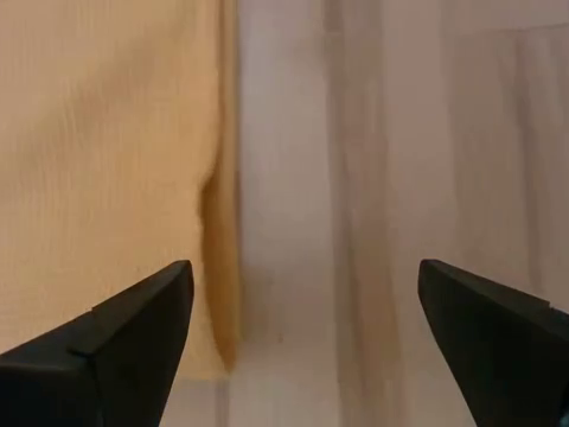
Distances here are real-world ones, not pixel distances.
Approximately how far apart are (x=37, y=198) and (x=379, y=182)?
0.488 ft

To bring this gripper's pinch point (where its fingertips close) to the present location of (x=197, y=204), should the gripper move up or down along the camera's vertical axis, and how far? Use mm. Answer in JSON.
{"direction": "up", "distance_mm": 24}

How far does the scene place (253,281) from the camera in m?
0.152

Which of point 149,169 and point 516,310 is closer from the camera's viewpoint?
point 516,310

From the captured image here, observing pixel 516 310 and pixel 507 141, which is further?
pixel 507 141

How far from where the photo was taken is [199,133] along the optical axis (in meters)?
0.162

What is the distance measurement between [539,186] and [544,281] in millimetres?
35

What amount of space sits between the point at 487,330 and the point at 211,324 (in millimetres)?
101

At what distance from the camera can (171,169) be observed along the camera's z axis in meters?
0.162

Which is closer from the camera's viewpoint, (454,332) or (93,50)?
(454,332)

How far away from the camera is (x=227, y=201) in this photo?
0.157 meters

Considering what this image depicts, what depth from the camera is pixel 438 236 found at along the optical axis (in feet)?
0.487

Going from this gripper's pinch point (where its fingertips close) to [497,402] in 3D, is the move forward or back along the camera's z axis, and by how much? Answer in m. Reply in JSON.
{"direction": "back", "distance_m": 0.032}

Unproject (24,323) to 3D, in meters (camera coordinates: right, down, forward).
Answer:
(-0.112, 0.047, 0.158)

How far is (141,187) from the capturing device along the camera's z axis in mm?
162

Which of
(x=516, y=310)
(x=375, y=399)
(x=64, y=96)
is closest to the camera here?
(x=516, y=310)

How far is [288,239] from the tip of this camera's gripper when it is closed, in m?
0.045

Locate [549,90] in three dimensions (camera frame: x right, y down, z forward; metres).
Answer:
(0.103, -0.048, 0.153)

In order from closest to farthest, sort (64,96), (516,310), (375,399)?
(516,310)
(375,399)
(64,96)

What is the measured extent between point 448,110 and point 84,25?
0.167 metres

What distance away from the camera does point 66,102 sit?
17.1 cm

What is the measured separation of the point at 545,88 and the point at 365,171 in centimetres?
7.6

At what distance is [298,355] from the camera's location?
0.482 ft

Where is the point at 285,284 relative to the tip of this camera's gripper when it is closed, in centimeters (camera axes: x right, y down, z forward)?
(-0.5, 0.7, 4.2)

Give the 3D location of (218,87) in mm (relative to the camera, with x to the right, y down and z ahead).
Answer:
(-29, -54, 165)

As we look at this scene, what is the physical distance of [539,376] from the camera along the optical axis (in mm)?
66
